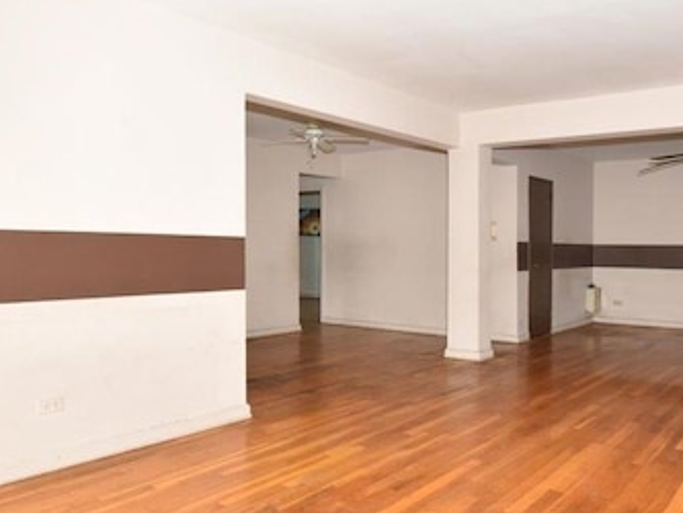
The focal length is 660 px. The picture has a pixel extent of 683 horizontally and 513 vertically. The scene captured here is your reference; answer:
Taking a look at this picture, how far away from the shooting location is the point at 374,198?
9.42 meters

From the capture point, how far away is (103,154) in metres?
3.77

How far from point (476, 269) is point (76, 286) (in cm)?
431

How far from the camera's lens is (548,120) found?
6.29 metres

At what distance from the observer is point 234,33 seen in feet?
14.5

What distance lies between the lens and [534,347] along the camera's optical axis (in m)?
7.75

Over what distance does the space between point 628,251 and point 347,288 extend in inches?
171

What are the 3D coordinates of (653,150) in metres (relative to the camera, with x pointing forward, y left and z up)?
(8.81, -4.25, 1.44)

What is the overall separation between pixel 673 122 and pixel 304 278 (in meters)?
10.5

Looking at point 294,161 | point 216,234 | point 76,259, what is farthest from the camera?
point 294,161

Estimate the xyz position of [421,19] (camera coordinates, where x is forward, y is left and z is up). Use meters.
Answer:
(4.06, -0.50, 1.46)

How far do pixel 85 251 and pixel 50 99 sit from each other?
821 millimetres

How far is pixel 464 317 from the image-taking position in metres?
6.96

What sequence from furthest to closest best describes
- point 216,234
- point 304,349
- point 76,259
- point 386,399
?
point 304,349, point 386,399, point 216,234, point 76,259

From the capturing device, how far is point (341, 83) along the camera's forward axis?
5298mm

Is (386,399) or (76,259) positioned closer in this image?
(76,259)

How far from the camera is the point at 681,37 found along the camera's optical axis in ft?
14.1

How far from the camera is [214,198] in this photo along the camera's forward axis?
4372 mm

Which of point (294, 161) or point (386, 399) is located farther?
point (294, 161)

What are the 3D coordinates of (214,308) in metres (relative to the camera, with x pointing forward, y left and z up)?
(4.38, 0.84, -0.35)

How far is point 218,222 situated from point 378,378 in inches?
93.6

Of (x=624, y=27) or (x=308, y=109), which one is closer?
(x=624, y=27)

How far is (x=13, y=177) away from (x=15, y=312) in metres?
0.69
